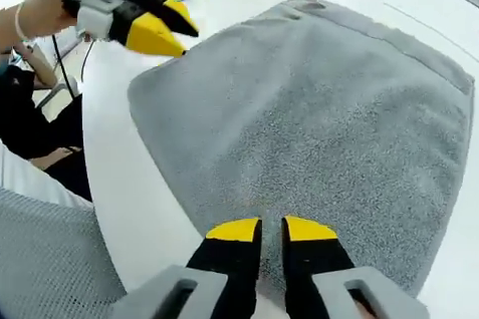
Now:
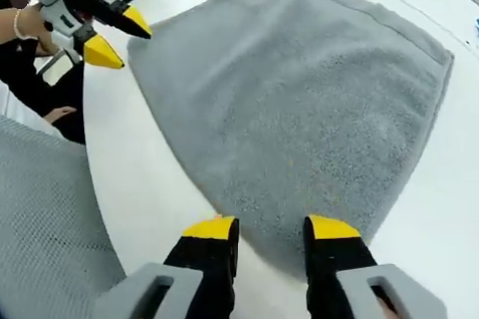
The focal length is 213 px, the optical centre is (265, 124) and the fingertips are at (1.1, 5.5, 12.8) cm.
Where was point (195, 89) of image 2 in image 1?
[208, 145]
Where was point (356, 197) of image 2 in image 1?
[400, 262]
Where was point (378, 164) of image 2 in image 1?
[418, 225]
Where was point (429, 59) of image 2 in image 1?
[453, 89]
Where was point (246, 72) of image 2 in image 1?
[265, 121]
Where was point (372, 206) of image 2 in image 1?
[414, 269]
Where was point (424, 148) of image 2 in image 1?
[457, 195]
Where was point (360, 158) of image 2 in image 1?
[401, 223]
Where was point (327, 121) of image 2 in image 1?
[368, 187]
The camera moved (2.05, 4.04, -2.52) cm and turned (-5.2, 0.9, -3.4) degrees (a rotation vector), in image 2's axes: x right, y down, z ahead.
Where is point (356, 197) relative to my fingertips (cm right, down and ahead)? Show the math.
Same point in image 1: (400, 262)
Lens distortion: too large to triangulate
Estimated depth: about 13.8 cm
Right of the camera: about 6.6 cm
Down from the camera: about 5.3 cm
From the fingertips = (right, down, depth) - fingertips = (6.6, 5.3, 13.8) - (1.1, 5.5, 12.8) = (5.5, -0.2, 1.0) cm
Is that point where the fingertips would close? no
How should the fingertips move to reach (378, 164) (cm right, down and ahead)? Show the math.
Same point in image 1: (418, 225)
Lens distortion: too large to triangulate
Estimated depth: about 14.9 cm
Right of the camera: about 8.8 cm
Down from the camera: about 3.1 cm
From the fingertips = (right, down, depth) - fingertips = (8.8, 3.1, 14.9) - (1.1, 5.5, 12.8) = (7.7, -2.4, 2.1) cm
Is that point where the fingertips would close? no
